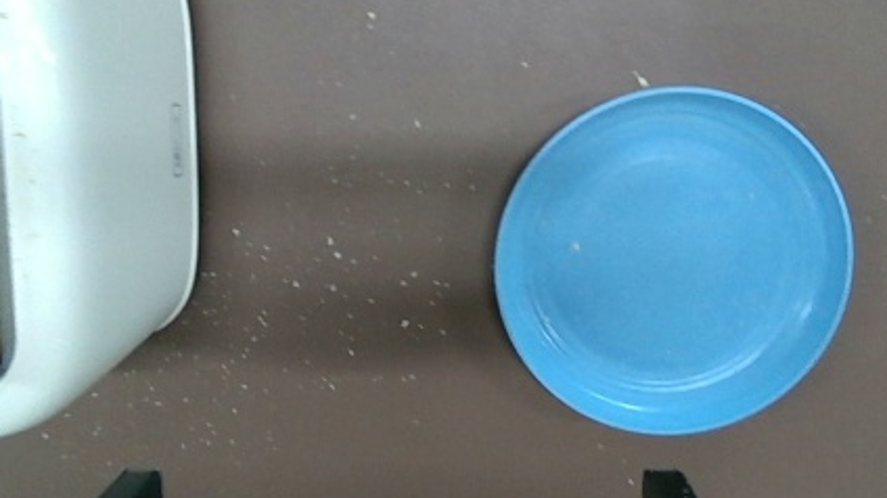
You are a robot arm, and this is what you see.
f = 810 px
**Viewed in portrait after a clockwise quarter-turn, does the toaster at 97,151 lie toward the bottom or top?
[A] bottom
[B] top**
B

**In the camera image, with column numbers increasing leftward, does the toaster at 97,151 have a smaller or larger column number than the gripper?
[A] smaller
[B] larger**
B

